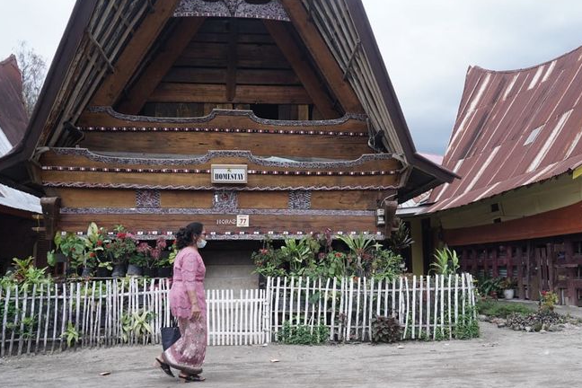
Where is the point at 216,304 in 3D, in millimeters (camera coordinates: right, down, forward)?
(-1095, 1606, 8589)

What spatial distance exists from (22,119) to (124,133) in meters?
12.2

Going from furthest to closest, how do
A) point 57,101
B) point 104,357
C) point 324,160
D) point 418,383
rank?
point 324,160 → point 57,101 → point 104,357 → point 418,383

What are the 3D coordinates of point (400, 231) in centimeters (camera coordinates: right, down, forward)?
(234, 80, 1269)

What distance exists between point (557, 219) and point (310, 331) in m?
6.64

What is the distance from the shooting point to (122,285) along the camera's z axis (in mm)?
8534

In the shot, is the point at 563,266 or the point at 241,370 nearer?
the point at 241,370

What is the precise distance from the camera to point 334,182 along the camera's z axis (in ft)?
35.1

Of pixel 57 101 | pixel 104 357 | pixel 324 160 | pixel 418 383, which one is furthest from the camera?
pixel 324 160

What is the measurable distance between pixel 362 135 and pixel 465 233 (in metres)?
7.01

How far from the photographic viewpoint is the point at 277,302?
8.57 meters

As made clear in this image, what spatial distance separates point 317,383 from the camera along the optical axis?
5.80 meters

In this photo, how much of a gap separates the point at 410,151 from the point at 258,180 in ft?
8.87

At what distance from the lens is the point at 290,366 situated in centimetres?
688

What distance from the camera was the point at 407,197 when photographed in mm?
13405

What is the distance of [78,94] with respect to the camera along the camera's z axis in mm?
10185

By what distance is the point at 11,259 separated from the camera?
53.3 feet

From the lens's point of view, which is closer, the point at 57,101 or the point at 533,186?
the point at 57,101

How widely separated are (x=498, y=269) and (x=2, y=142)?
14.8m

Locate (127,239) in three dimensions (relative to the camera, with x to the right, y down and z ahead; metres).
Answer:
(-2.70, 0.75, 9.70)

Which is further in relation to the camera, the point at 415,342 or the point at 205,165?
the point at 205,165

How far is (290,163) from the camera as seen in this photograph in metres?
10.6

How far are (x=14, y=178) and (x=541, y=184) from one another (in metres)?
10.6
